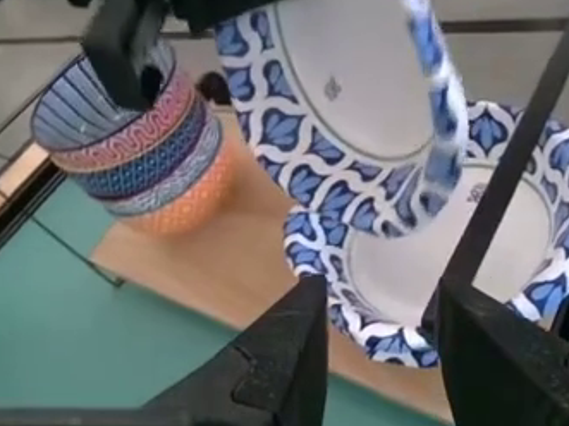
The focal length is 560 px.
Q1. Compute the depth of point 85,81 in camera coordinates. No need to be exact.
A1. 47cm

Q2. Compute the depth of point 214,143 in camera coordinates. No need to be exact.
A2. 46cm

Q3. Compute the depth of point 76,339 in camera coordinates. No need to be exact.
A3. 56cm

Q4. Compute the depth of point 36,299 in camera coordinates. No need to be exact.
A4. 63cm

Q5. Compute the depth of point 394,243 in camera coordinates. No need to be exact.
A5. 38cm

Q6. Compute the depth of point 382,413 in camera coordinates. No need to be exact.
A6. 37cm

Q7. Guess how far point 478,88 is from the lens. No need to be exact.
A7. 174cm

